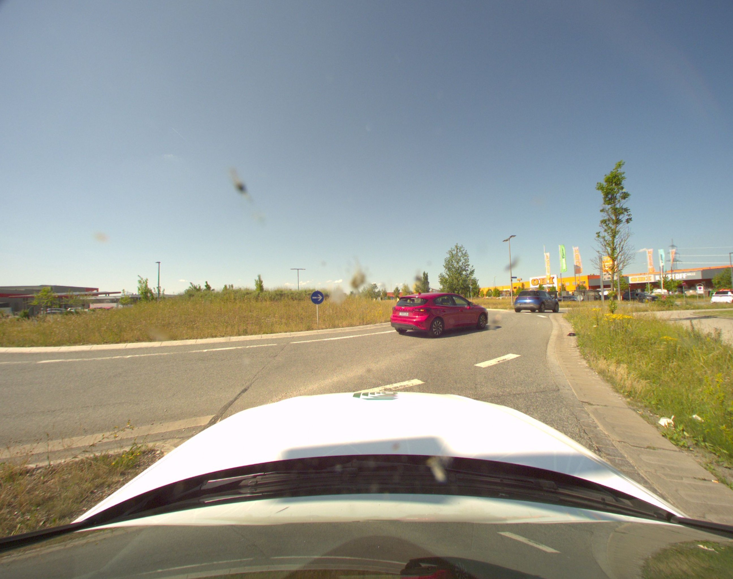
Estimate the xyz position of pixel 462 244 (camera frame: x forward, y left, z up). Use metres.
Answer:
(50.24, -16.71, 7.79)

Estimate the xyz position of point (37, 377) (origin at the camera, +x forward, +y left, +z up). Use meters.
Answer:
(5.47, 6.67, -1.77)

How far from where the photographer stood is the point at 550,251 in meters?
42.9

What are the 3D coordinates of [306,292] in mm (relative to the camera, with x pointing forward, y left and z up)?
(18977, 4499, -322)

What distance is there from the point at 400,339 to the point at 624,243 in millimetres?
10009

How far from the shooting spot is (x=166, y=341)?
8.83 meters

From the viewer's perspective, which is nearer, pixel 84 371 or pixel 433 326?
pixel 84 371

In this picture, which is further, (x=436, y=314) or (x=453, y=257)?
(x=453, y=257)

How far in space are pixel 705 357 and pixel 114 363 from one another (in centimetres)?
1219

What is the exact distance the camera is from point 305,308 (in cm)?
1415

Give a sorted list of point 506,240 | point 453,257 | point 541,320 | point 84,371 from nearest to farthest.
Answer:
1. point 84,371
2. point 541,320
3. point 506,240
4. point 453,257

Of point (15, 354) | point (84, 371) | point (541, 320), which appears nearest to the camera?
point (84, 371)

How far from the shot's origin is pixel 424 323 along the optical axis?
28.2 ft

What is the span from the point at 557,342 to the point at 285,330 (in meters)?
8.93

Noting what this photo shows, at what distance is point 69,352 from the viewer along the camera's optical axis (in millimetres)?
8158

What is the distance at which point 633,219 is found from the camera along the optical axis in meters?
10.8

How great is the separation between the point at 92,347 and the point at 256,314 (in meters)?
5.63

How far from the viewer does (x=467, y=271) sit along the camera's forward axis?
163 ft

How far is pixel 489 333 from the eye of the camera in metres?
9.39

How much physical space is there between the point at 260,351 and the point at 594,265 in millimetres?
13261

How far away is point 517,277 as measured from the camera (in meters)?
26.9

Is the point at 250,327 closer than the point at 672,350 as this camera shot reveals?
No

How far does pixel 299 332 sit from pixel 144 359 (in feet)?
14.6
